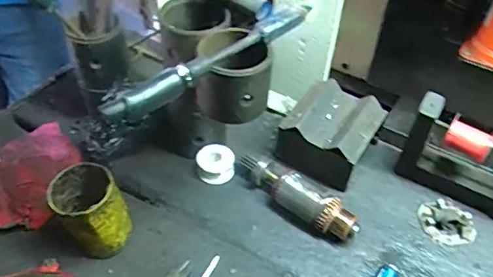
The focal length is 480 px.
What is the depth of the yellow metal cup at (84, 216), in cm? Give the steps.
Edges: (63, 169), (120, 251)
Actual size ≈ 12.6 cm
Size in the image = √((120 − 63)² + (251 − 169)²) = 100 px
Distance = focal length × actual size / size in the image = 480 × 12.6 / 100 = 60.5 cm
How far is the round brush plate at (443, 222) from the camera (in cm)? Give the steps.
Edges: (418, 208), (474, 240)
Actual size ≈ 8.9 cm
Size in the image = √((474 − 418)² + (240 − 208)²) = 64 px
Distance = focal length × actual size / size in the image = 480 × 8.9 / 64 = 66.8 cm
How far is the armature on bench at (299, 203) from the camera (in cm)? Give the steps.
Edges: (241, 155), (355, 233)
Actual size ≈ 18.8 cm
Size in the image = √((355 − 241)² + (233 − 155)²) = 138 px
Distance = focal length × actual size / size in the image = 480 × 18.8 / 138 = 65.4 cm
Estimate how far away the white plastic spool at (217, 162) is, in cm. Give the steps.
Edges: (215, 143), (215, 185)
Actual size ≈ 6.1 cm
Size in the image = 185 − 143 = 42 px
Distance = focal length × actual size / size in the image = 480 × 6.1 / 42 = 69.7 cm
